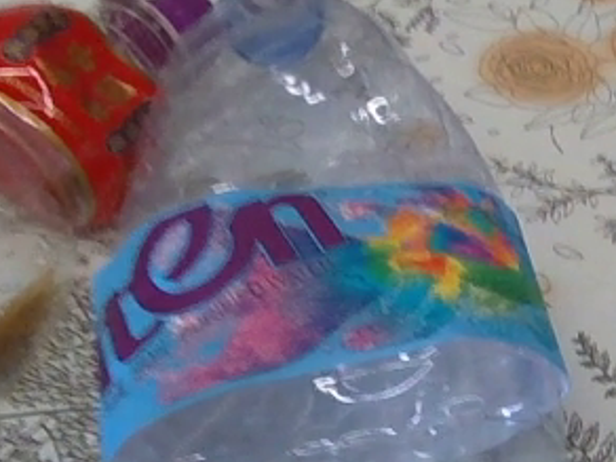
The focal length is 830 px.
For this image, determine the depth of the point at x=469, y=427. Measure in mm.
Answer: Maybe 132mm.
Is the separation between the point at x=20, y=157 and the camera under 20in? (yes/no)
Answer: Yes.
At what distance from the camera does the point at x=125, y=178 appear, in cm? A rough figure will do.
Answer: Close to 22cm.
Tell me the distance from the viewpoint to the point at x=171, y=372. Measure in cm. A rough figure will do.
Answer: It's 15cm away.
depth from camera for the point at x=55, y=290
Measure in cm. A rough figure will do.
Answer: Depth: 22cm.
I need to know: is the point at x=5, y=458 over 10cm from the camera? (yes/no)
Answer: Yes.
